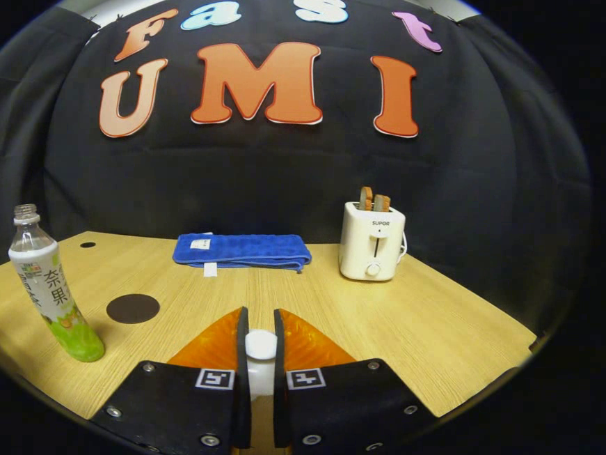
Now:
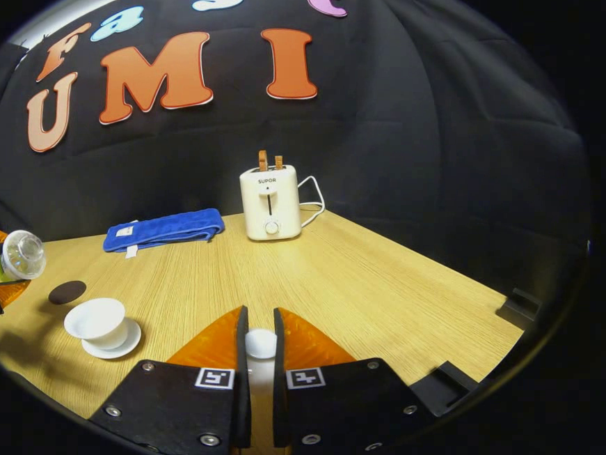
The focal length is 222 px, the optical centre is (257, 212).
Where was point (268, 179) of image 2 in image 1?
[382, 222]
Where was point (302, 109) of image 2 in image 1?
[402, 147]
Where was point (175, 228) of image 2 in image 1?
[261, 251]
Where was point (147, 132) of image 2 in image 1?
[243, 141]
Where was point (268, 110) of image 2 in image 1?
[371, 143]
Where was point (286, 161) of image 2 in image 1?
[379, 197]
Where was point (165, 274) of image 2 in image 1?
[260, 306]
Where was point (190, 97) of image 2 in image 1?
[298, 114]
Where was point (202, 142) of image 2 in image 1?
[303, 164]
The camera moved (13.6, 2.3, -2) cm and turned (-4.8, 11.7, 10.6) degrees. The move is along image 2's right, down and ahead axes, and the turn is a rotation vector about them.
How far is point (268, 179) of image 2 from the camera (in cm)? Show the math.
In image 1: (382, 222)
Lens distortion: too large to triangulate
Depth by eye ~ 44.9 cm
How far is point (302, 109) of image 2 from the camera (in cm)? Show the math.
In image 1: (402, 147)
Lens distortion: too large to triangulate
Depth by eye ~ 62.0 cm
